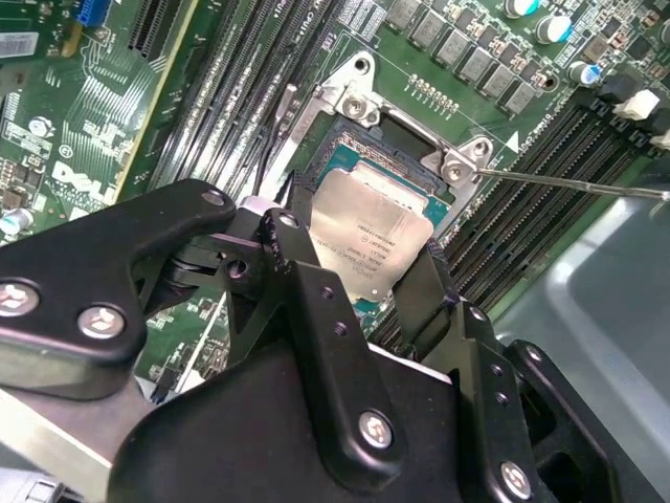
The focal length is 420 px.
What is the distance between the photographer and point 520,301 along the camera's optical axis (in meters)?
0.197

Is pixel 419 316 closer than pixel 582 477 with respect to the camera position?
No

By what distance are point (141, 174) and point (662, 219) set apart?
0.198m

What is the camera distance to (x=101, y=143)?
164 mm

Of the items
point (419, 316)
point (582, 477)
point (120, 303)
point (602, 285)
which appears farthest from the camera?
point (602, 285)

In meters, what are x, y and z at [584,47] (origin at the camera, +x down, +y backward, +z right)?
(-0.072, -0.146, 0.090)

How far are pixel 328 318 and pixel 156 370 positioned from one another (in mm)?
176

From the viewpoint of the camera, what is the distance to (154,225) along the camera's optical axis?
8.7cm

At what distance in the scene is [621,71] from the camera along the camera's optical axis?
14.6cm

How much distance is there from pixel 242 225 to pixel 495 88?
104 millimetres

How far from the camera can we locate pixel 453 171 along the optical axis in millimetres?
163

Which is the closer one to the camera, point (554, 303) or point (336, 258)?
point (336, 258)

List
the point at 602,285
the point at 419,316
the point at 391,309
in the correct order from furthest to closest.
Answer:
the point at 391,309, the point at 602,285, the point at 419,316

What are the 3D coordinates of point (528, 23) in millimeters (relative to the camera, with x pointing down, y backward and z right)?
(-79, -143, 68)

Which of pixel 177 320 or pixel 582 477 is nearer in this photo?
pixel 582 477

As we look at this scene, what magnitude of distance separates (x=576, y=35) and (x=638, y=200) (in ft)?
0.242

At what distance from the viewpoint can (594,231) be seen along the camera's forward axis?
18.0cm

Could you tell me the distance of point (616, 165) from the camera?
0.164 m

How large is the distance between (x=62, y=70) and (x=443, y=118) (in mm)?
143

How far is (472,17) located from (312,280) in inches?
4.51

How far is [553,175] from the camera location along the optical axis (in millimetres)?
166

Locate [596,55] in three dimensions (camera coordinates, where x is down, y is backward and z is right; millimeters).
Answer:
(-69, -147, 94)

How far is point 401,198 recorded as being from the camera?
0.146 meters
